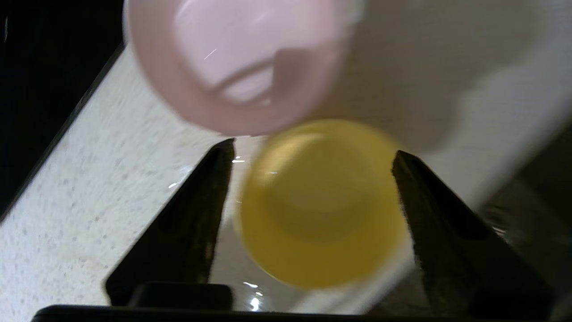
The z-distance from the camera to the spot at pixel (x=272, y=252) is twenty-one centimetres.
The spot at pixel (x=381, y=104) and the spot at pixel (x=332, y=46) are six centimetres apart.
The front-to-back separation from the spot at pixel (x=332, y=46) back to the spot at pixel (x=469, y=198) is four centimetres.
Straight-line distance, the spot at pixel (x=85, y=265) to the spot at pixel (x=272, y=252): sixteen centimetres.
